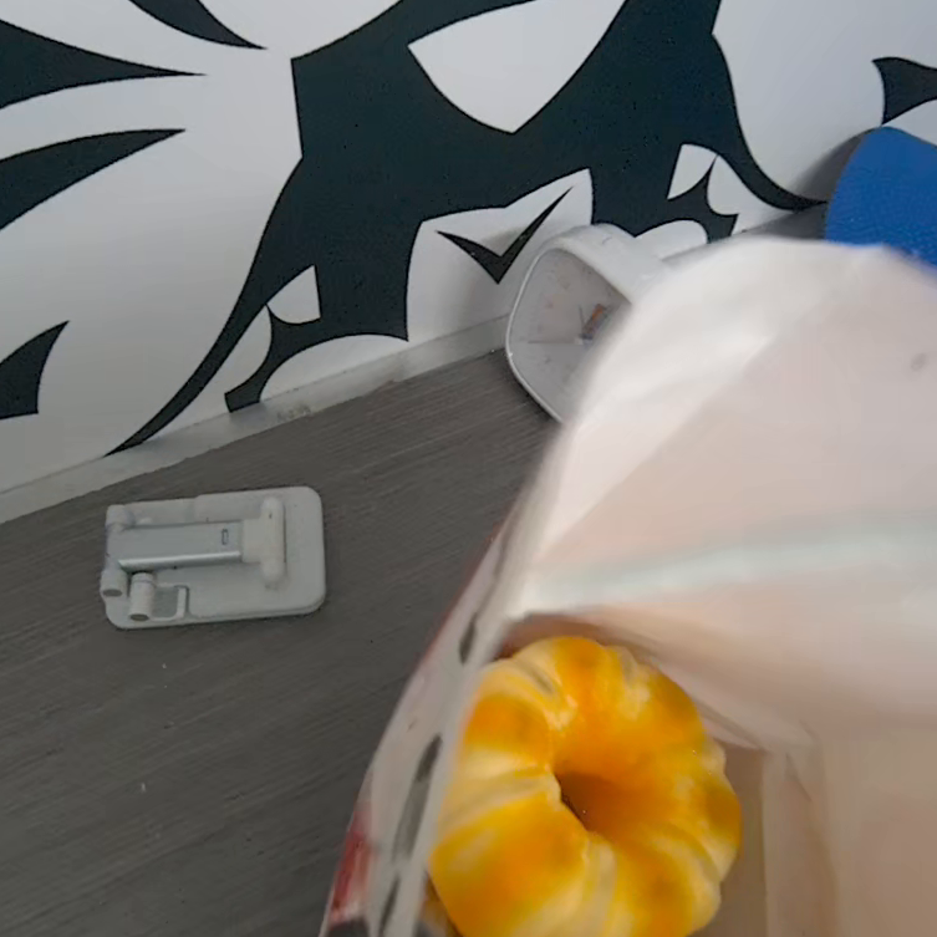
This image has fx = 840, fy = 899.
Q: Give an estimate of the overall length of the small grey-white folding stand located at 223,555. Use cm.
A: 10.8
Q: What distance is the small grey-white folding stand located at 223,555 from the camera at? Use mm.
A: 412
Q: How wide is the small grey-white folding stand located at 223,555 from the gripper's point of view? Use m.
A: 0.061
